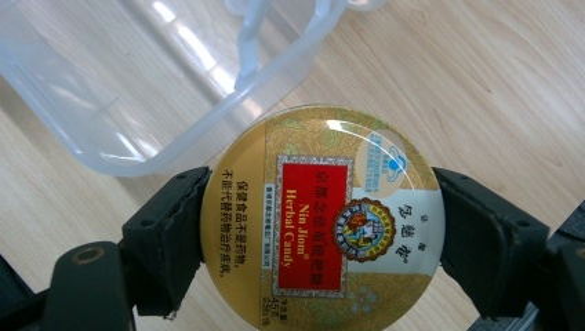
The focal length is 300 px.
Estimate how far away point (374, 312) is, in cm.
8.0
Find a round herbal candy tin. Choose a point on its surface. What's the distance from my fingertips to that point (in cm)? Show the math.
Where the fingertips would meet: pixel (315, 182), depth ≈ 11.2 cm
Round herbal candy tin: pixel (323, 214), depth ≈ 7.9 cm
Forward = object depth - fingertip depth = 7.9 - 11.2 = -3.3 cm
Right of the fingertips ≈ -0.1 cm
Down from the fingertips ≈ 0.6 cm
Distance = √(forward² + right² + down²) = √((-3.3)² + (-0.1)² + 0.6²) = 3.4 cm
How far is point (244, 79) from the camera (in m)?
0.27
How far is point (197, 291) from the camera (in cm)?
24.4
